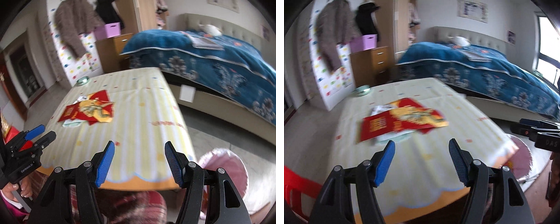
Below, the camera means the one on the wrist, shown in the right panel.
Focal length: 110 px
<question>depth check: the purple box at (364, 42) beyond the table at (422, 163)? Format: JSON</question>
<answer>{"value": true}</answer>
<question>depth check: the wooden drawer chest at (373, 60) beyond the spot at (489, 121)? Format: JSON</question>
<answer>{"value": true}</answer>
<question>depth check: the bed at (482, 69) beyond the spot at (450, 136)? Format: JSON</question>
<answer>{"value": true}</answer>
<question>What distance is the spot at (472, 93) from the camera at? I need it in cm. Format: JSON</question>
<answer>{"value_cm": 64.2}</answer>
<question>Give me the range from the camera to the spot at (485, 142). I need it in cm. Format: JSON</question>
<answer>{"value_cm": 20.6}</answer>
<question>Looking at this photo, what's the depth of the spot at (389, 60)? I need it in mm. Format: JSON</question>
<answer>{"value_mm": 1424}</answer>
